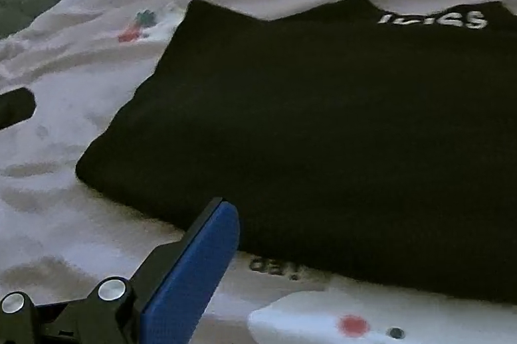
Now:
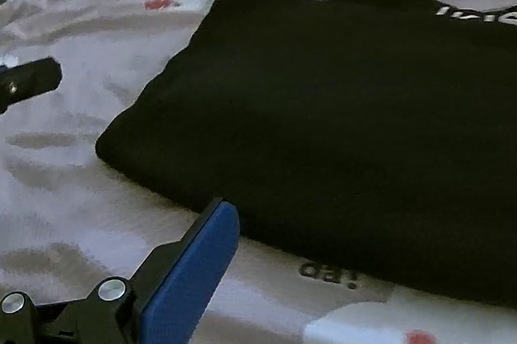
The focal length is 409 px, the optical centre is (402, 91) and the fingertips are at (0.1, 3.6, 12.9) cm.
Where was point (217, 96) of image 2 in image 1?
[177, 116]
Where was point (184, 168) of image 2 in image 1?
[155, 183]
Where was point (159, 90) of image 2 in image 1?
[130, 115]
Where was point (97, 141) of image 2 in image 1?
[76, 165]
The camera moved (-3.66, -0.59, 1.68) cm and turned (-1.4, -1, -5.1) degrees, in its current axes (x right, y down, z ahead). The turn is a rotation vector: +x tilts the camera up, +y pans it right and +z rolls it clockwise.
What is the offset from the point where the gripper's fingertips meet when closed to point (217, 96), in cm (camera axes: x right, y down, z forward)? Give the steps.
In image 1: (177, 116)
Lens distortion: too large to triangulate
Depth ≈ 24.3 cm
Right of the camera ≈ -11.9 cm
Down from the camera ≈ 0.3 cm
From the fingertips = (right, down, depth) - fingertips = (-11.9, 0.3, 24.3) - (0.1, 3.6, 12.9) = (-12.0, -3.3, 11.4) cm
If I closed now, would that point be between the fingertips? no
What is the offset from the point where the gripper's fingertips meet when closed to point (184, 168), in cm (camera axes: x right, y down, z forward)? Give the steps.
In image 1: (155, 183)
Lens distortion: too large to triangulate
Depth ≈ 21.3 cm
Right of the camera ≈ -12.8 cm
Down from the camera ≈ 4.5 cm
From the fingertips = (right, down, depth) - fingertips = (-12.8, 4.5, 21.3) - (0.1, 3.6, 12.9) = (-12.9, 0.9, 8.4) cm
If I closed now, would that point be between the fingertips? no
